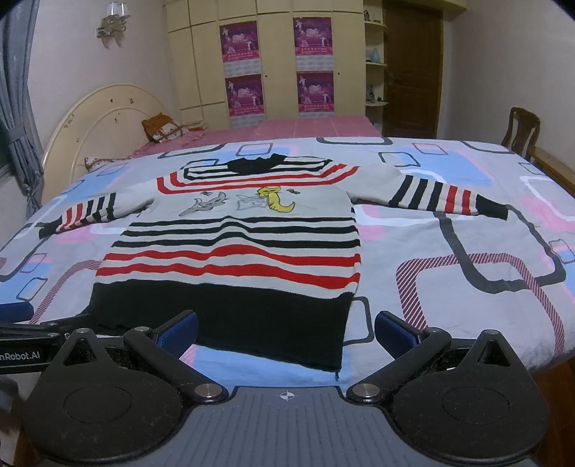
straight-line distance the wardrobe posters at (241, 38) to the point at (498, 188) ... 269 cm.
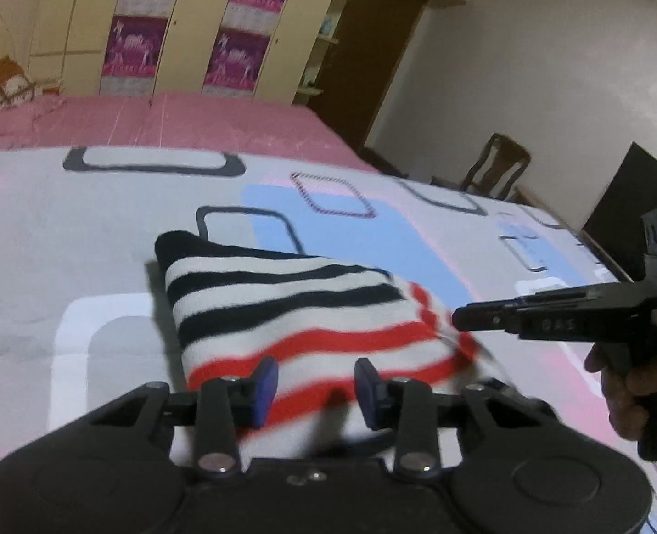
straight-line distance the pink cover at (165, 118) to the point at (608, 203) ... 233 cm.
